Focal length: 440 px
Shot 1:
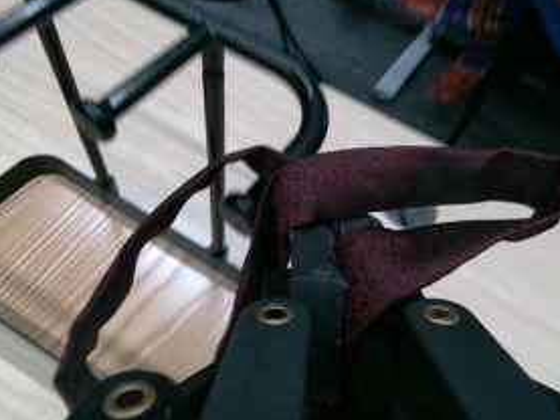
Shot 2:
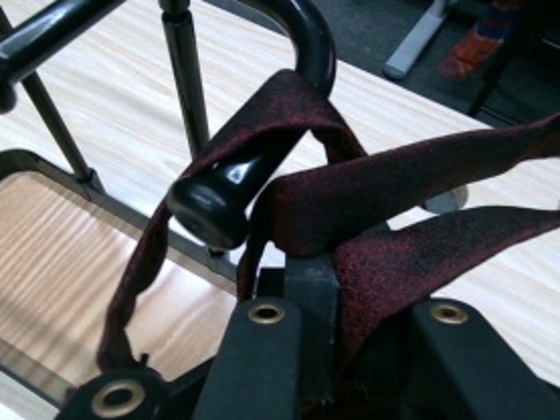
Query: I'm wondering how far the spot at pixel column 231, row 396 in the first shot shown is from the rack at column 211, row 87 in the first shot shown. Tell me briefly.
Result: 12.6 cm or so.
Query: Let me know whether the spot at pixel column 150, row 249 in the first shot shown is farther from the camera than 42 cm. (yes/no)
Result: No.
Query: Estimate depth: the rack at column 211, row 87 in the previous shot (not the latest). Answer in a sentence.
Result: It's roughly 16.0 cm from the lens.
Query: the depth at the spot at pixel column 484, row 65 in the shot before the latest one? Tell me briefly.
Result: Maybe 108.8 cm.
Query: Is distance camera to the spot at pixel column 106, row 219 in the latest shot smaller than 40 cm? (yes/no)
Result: Yes.
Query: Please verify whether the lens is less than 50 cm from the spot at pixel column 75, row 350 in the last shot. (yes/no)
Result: Yes.
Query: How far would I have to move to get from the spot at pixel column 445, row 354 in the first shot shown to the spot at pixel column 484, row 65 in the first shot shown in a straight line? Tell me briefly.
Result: 120.1 cm or so.
